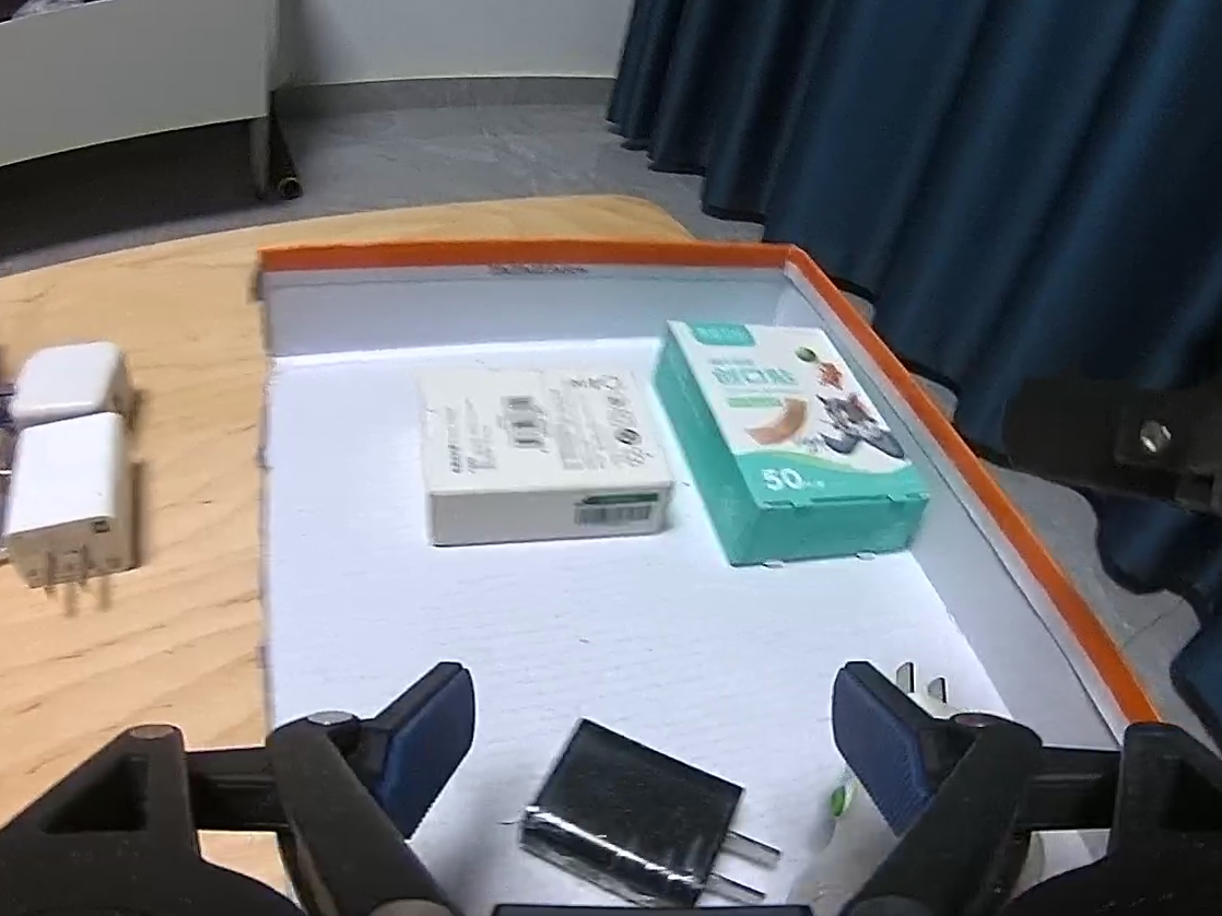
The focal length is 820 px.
1. In physical terms, which is narrower: the white barcode carton at (523, 453) or the white plug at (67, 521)?
The white plug.
2. Using the wrist camera's axes, express the position of the white barcode carton at (523, 453) relative to the white plug at (67, 521) as left/right, up/down and forward/back distances. Give it in cm.
13 centimetres to the right, 2 centimetres up, 5 centimetres forward.
